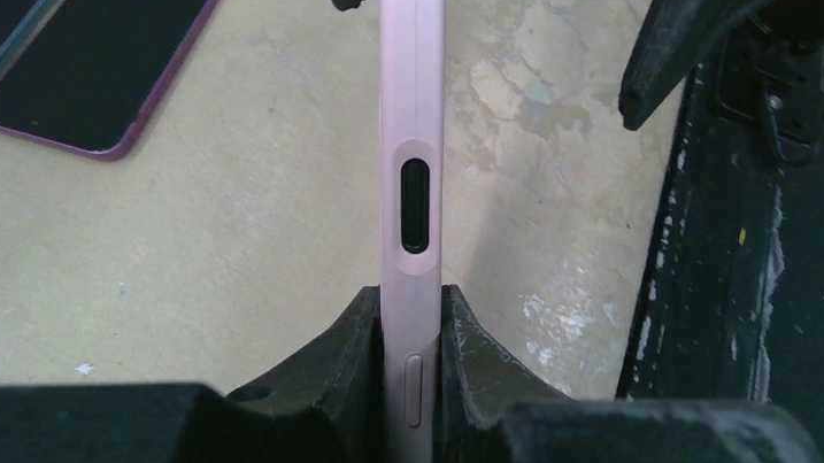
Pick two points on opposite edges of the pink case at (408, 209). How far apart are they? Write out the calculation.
True size ≈ 1.1 cm
Endpoints: (382, 209), (440, 209)
Apparent size = 440 - 382 = 58 px
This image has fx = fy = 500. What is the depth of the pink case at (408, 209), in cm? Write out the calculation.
Distance = focal length * true size / apparent size = 500 * 1.1 / 58 = 9.5 cm
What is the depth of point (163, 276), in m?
0.231
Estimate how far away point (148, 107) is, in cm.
25.7
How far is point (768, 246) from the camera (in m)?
0.280
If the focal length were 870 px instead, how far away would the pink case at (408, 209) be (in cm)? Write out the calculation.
Distance = focal length * true size / apparent size = 870 * 1.1 / 58 = 16.5 cm
